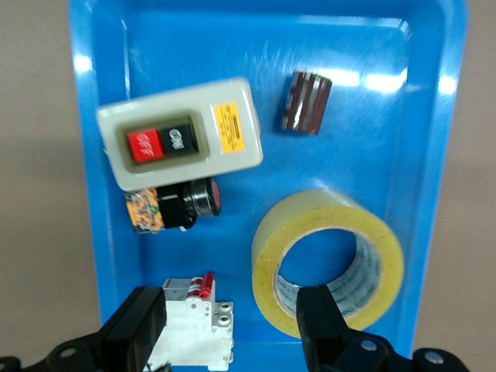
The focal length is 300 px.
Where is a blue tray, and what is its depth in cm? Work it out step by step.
Position in the image: (390, 54)
Endpoints: (87, 185), (439, 185)
Size in pixels = 439 - 87 = 352 px
True size ≈ 26.1 cm
Depth = focal length × true size / size in pixels = 300 × 26.1 / 352 = 22.2 cm
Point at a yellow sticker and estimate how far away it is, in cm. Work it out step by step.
Position in the image: (226, 111)
Endpoints: (224, 104), (234, 151)
Size in pixels = √((234 - 224)² + (151 - 104)²) = 48 px
True size ≈ 3.0 cm
Depth = focal length × true size / size in pixels = 300 × 3.0 / 48 = 18.8 cm
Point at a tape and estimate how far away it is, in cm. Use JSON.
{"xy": [364, 292], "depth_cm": 23.8}
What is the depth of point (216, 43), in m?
0.225
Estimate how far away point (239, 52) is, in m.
0.227
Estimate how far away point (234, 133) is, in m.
0.190
